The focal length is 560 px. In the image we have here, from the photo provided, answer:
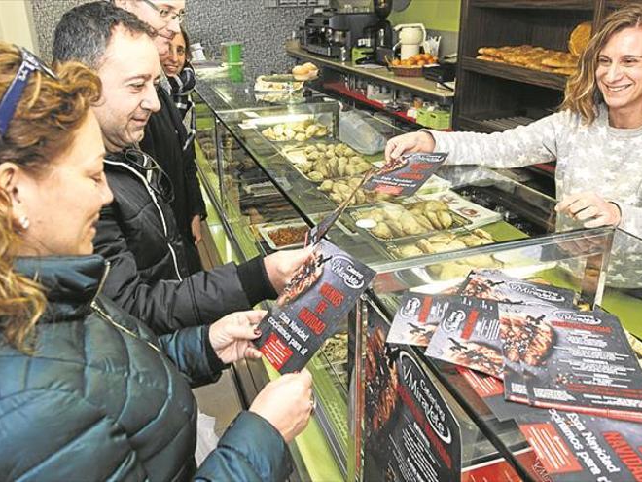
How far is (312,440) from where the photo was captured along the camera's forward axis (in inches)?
59.2

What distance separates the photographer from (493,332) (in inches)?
36.9

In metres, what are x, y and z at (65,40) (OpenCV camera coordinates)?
(-0.64, -0.50, 1.41)

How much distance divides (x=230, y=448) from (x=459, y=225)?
911mm

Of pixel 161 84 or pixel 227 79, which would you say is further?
pixel 227 79

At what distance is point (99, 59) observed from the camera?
1.40 meters

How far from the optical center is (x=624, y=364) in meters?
0.86

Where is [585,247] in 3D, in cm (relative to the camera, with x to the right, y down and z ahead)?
(62, 2, 133)

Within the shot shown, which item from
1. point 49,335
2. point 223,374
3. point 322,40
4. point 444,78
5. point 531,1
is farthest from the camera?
point 322,40

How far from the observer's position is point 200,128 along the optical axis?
3673 mm

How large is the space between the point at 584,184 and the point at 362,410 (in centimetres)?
125

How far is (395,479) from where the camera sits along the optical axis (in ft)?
3.65

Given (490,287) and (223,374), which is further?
(223,374)

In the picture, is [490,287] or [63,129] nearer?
[63,129]

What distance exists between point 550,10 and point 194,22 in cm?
372

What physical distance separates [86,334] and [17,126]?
0.30 meters

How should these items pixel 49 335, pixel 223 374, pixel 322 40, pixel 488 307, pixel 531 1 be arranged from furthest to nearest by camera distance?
1. pixel 322 40
2. pixel 531 1
3. pixel 223 374
4. pixel 488 307
5. pixel 49 335

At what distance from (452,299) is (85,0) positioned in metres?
4.64

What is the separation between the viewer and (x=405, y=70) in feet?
15.3

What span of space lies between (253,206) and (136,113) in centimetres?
94

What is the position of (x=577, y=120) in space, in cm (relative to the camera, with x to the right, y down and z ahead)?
(92, -43, 204)

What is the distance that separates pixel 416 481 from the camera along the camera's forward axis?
3.33 feet

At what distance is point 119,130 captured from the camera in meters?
1.47
